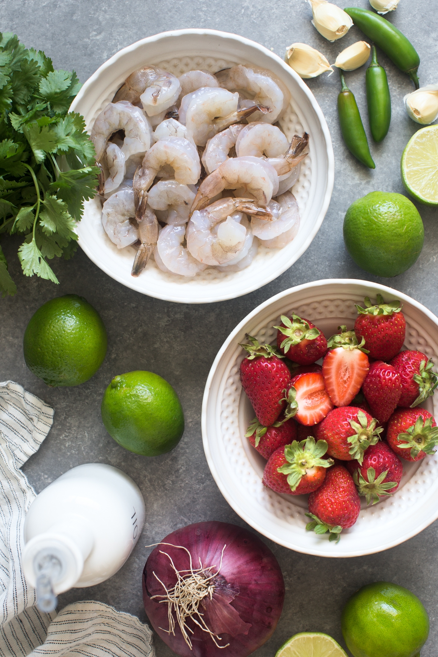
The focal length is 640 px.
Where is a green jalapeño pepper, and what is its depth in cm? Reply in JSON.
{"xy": [353, 126], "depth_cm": 42.0}
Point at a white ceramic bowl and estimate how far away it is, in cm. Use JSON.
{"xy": [293, 122], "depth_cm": 39.0}
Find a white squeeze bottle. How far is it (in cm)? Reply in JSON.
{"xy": [81, 530], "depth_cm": 34.4}
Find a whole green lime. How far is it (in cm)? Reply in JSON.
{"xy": [65, 341], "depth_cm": 38.8}
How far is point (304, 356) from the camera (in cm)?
37.4
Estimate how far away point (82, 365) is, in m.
0.397
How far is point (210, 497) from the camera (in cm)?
42.6
